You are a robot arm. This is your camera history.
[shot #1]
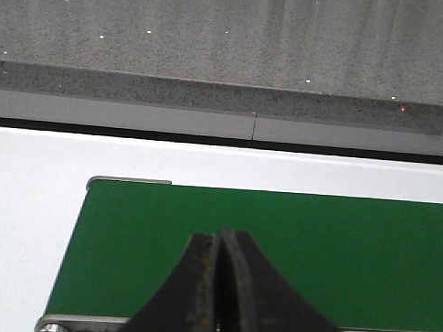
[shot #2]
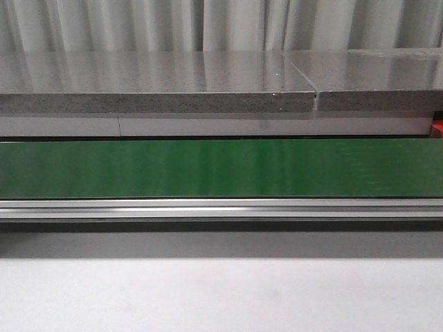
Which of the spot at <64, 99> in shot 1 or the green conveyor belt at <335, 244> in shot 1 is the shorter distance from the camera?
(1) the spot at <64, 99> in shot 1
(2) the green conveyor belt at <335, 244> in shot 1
2
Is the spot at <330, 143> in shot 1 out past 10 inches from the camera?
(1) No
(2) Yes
2
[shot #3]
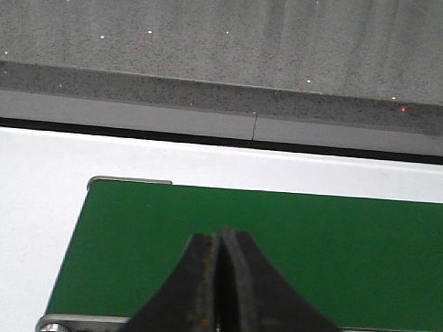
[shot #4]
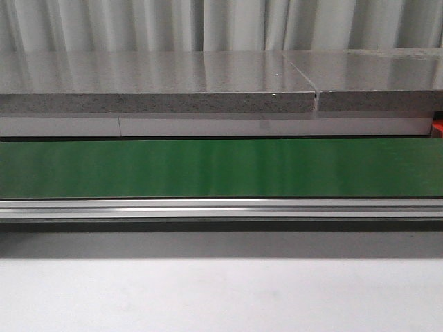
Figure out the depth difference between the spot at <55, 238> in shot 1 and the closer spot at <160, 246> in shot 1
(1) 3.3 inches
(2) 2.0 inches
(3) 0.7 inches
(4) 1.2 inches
1
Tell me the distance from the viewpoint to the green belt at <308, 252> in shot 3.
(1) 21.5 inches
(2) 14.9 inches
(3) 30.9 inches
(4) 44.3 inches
2
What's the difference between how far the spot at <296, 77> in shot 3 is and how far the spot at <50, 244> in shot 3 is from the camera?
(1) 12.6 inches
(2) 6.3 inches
2
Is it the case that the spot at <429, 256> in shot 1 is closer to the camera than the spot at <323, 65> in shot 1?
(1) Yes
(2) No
1
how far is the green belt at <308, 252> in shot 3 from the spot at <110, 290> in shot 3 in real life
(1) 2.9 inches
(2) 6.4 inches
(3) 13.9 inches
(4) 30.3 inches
2
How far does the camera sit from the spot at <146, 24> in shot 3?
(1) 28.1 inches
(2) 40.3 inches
1
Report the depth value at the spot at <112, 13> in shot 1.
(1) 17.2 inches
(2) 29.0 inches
2
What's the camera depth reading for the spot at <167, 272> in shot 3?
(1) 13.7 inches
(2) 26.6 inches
1
